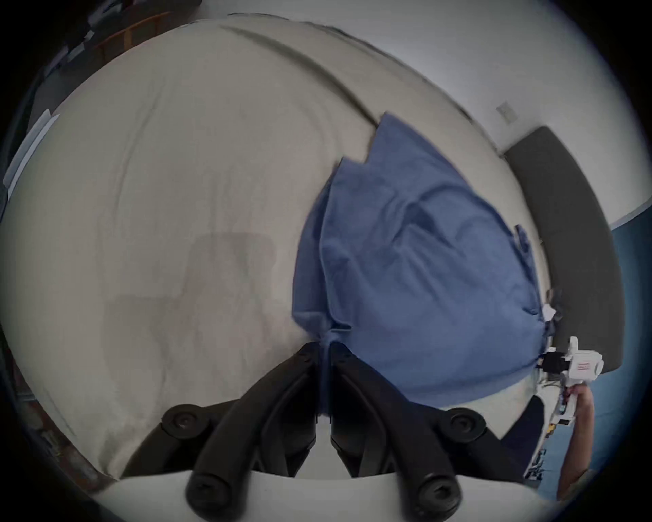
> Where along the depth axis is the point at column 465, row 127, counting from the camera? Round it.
48 cm
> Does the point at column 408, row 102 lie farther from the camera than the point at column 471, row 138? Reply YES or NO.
NO
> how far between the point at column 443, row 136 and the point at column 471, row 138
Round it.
32 cm
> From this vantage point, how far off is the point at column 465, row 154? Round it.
33 cm
